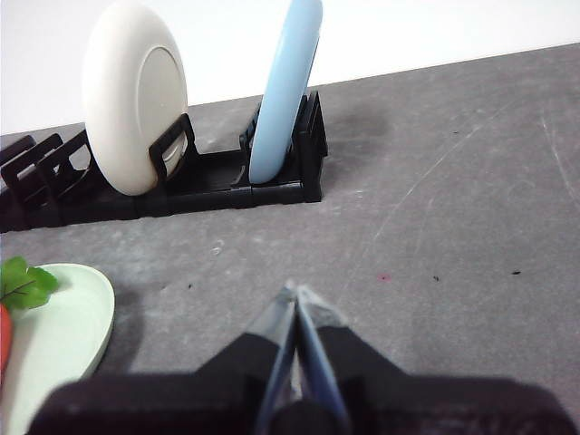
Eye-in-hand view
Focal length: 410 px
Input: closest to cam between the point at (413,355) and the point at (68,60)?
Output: point at (413,355)
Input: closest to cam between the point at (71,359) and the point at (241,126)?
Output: point at (71,359)
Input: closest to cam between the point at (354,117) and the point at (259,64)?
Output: point at (354,117)
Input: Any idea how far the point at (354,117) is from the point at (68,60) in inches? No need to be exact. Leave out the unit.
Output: 22
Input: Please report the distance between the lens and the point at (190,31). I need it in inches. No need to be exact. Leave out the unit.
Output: 28
